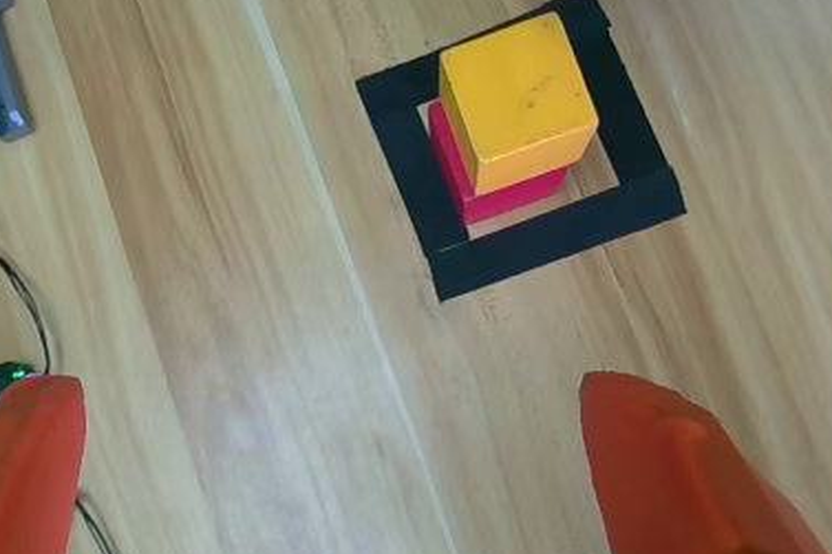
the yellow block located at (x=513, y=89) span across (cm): 4.3
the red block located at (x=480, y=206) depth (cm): 32.9
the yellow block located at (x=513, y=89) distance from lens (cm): 27.4
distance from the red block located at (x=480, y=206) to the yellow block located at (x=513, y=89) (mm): 62
